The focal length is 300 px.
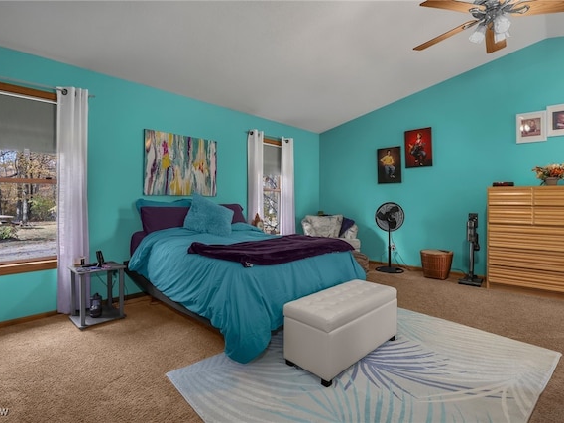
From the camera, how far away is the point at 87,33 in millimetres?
2572

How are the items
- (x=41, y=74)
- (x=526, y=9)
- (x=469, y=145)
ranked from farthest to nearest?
(x=469, y=145)
(x=41, y=74)
(x=526, y=9)

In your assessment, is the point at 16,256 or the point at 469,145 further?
the point at 469,145

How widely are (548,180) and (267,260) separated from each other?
3.59m

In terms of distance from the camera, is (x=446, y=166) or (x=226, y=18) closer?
(x=226, y=18)

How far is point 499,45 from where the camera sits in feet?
8.79

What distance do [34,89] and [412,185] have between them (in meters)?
5.04

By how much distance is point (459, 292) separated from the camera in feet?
12.2

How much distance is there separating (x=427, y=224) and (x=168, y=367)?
4.25 meters

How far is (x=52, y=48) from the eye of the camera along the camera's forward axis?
8.78ft

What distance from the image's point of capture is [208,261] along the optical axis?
2.22 meters

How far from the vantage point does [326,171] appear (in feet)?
19.8

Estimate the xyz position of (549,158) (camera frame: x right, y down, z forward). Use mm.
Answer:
(3309, -650, 3848)

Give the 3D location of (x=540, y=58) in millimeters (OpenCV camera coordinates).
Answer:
(3237, -1914, 3891)

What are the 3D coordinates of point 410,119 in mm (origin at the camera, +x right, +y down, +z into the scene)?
(2072, -1487, 4926)

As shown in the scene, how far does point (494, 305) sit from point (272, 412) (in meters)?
2.87

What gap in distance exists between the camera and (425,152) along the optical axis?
478 centimetres

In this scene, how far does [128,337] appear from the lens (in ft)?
7.91

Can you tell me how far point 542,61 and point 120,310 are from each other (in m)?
5.68

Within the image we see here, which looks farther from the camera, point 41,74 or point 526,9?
point 41,74

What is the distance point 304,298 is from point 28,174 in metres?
2.88

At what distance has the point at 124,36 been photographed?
2665 millimetres

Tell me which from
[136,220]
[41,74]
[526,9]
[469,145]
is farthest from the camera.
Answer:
[469,145]
